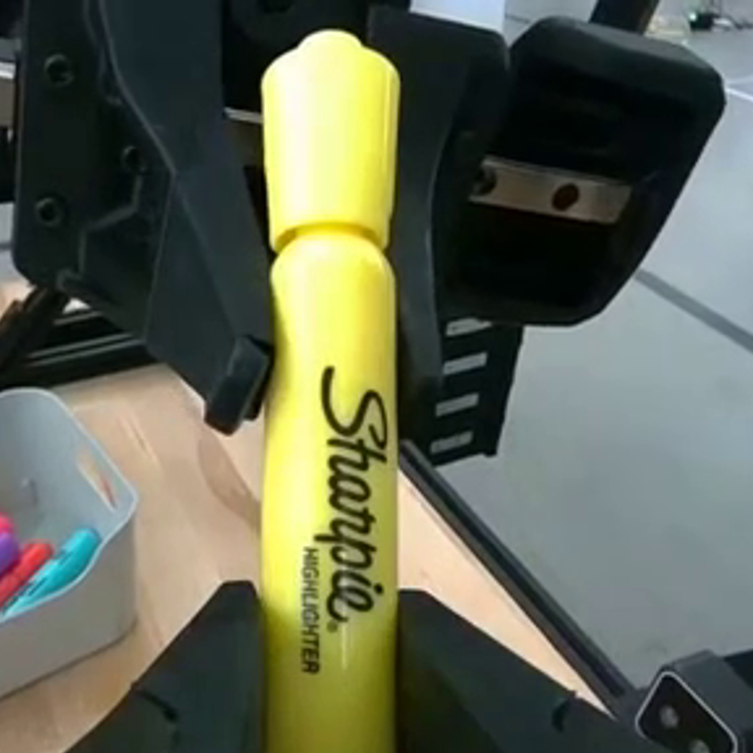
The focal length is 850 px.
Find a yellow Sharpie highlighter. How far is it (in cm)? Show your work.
Location: (330, 471)
Edge pixels: (262, 486), (396, 486)
Apparent size = 396 - 262 = 134 px
Real size ≈ 1.6 cm
Distance = focal length * real size / apparent size = 850 * 1.6 / 134 = 10.1 cm
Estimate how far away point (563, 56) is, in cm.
15.9
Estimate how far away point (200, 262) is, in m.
0.11
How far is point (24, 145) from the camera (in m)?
0.14
